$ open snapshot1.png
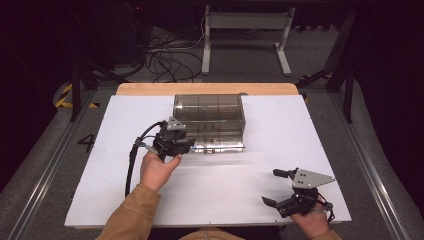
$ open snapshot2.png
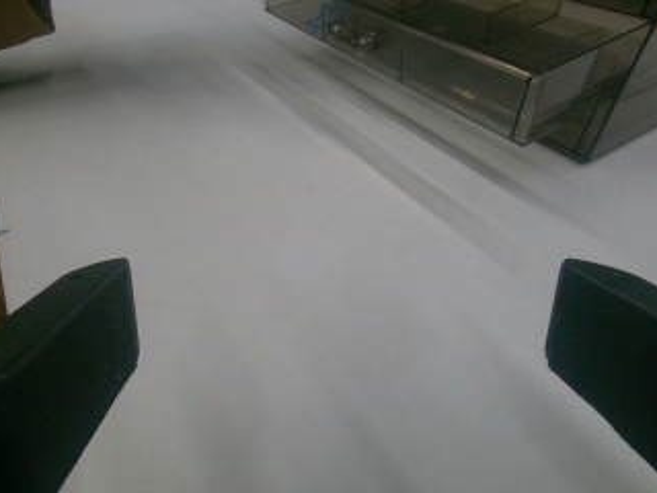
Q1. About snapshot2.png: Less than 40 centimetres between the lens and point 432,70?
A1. Yes

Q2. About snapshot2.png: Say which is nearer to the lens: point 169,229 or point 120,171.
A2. Point 169,229

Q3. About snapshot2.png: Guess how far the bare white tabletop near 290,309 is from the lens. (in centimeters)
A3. Around 17.4 centimetres

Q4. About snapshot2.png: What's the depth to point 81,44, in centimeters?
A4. Around 37.0 centimetres

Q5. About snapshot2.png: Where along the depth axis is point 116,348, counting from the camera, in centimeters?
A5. Around 7.9 centimetres

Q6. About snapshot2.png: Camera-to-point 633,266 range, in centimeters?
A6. Around 19.6 centimetres

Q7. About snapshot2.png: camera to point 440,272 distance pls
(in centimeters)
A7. Around 19.0 centimetres

